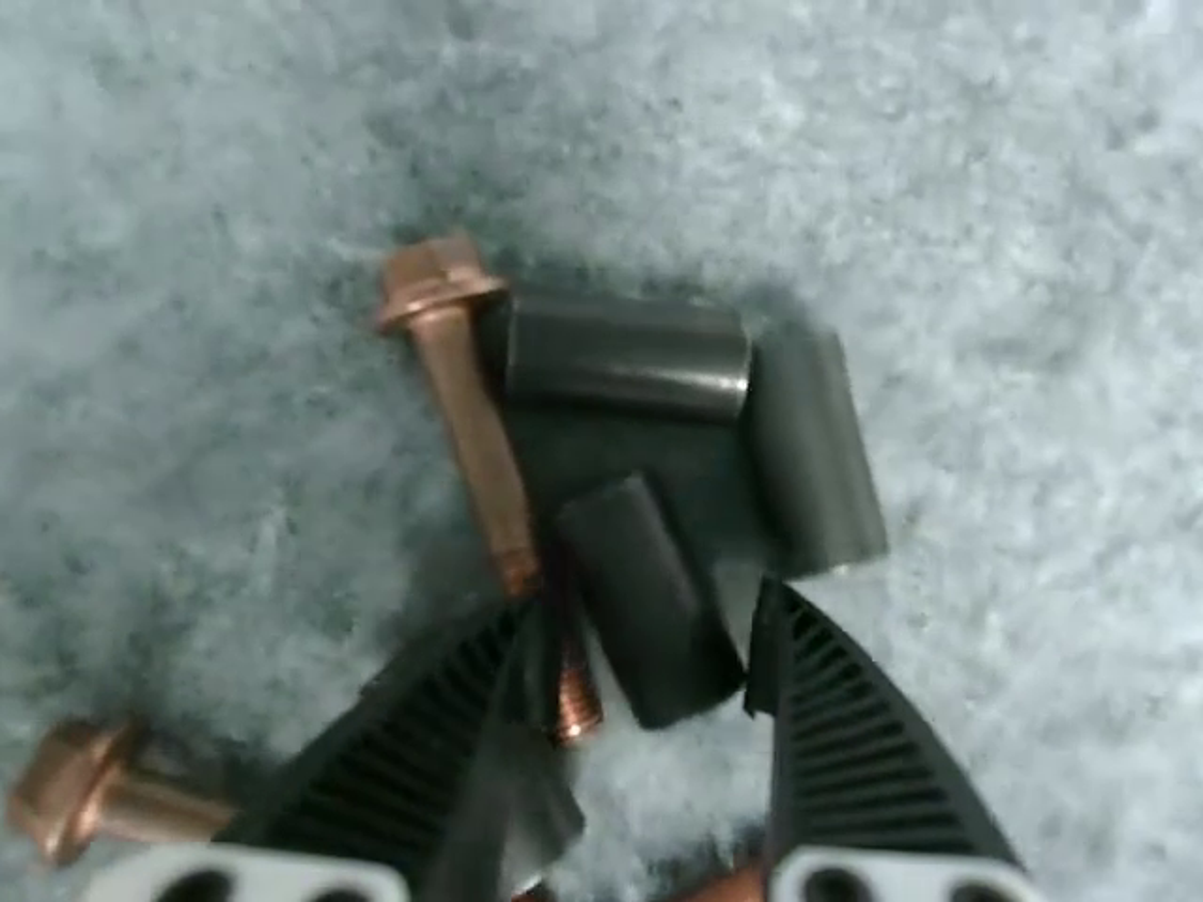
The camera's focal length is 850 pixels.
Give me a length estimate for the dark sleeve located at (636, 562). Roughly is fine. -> 3 centimeters
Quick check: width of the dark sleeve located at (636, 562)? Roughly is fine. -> 2 centimeters
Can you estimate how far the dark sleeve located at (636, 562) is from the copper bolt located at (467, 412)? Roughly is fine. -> 3 centimeters
